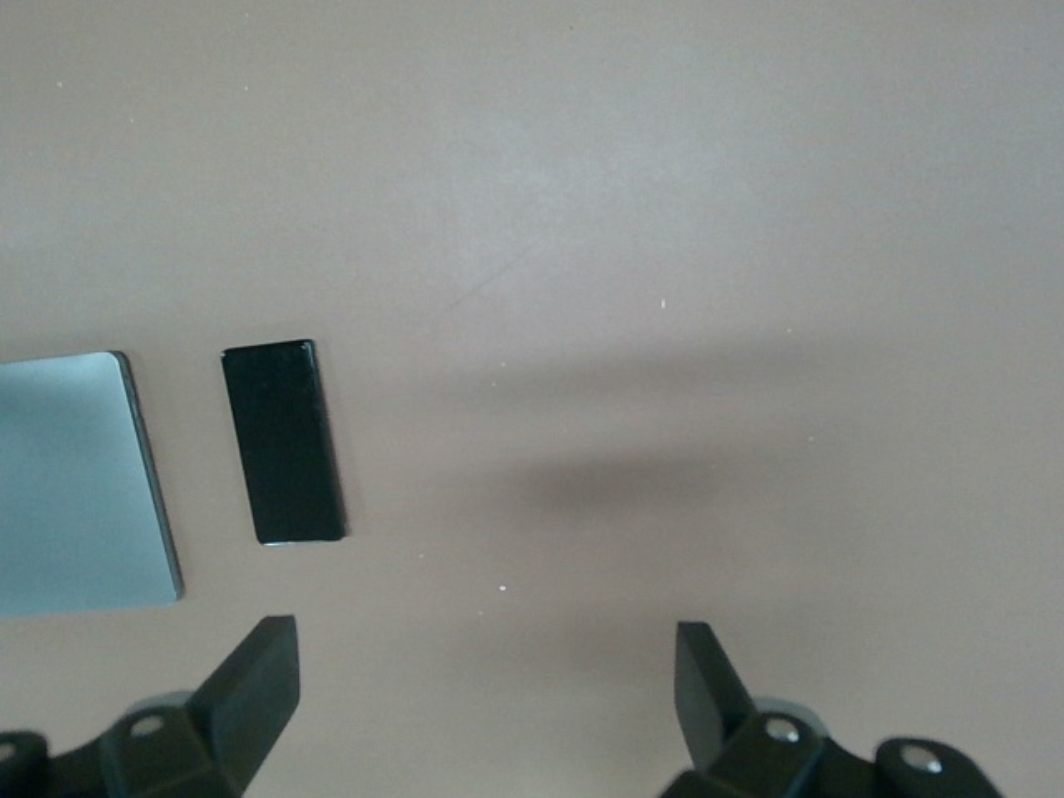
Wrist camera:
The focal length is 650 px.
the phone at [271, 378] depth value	48.6 centimeters
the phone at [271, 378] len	15.6 centimeters
